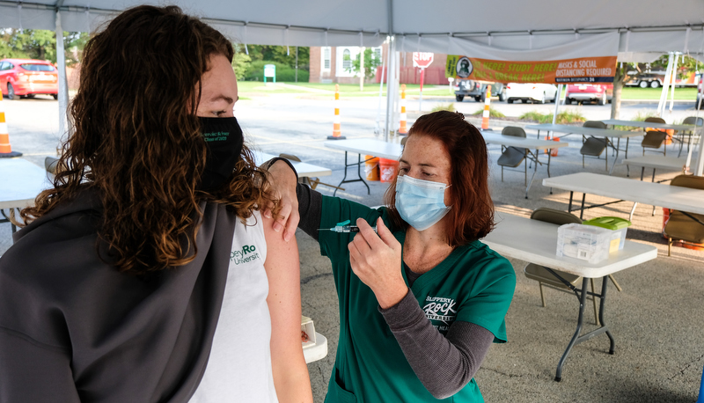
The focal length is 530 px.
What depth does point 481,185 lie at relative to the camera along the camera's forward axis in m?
1.59

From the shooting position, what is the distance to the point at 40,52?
26234 mm

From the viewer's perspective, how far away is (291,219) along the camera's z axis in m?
1.09

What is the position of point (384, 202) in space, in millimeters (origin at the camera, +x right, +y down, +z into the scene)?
(115, 5, 1888)

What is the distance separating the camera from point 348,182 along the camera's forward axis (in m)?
7.65

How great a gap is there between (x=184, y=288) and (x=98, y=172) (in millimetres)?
234

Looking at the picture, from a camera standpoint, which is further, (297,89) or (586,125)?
(297,89)

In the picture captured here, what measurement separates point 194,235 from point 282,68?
38581 mm

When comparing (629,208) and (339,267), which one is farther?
(629,208)

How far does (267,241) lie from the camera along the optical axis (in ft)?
3.37

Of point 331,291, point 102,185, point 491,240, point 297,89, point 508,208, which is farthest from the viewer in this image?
point 297,89

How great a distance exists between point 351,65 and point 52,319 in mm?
36140

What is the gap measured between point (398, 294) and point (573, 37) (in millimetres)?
6434

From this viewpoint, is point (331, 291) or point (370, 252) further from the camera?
point (331, 291)

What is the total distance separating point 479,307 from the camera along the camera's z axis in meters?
1.33

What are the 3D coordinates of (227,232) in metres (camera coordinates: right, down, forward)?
(-0.21, 0.05, 0.90)

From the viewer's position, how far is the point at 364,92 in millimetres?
29000

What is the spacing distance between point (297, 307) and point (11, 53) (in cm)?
2901

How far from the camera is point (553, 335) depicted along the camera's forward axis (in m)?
3.60

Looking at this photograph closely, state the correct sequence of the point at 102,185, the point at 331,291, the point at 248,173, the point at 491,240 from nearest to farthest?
1. the point at 102,185
2. the point at 248,173
3. the point at 491,240
4. the point at 331,291

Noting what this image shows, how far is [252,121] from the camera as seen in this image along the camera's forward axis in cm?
1559

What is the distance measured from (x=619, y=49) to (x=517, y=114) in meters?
13.4

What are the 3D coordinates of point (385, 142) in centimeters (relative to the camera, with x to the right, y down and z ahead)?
(49, -88, 781)
